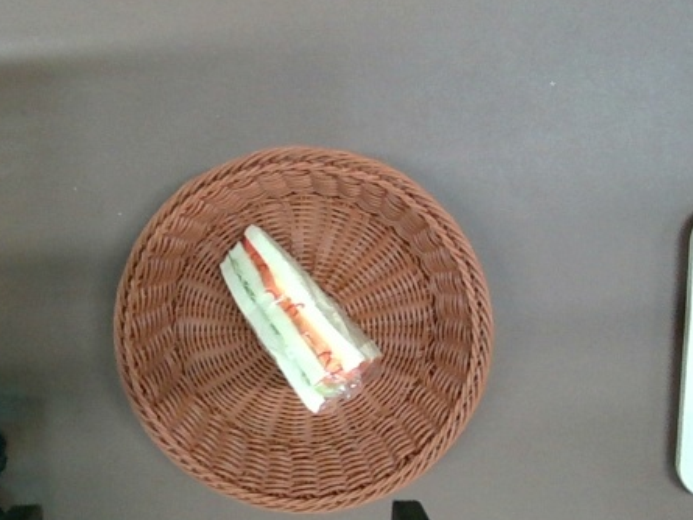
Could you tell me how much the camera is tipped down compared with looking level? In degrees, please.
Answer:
81°
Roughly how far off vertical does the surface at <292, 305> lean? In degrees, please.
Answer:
51°
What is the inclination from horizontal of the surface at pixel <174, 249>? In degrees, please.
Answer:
62°
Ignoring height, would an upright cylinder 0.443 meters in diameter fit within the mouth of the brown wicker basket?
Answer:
no
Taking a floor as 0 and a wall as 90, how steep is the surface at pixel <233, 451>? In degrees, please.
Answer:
54°
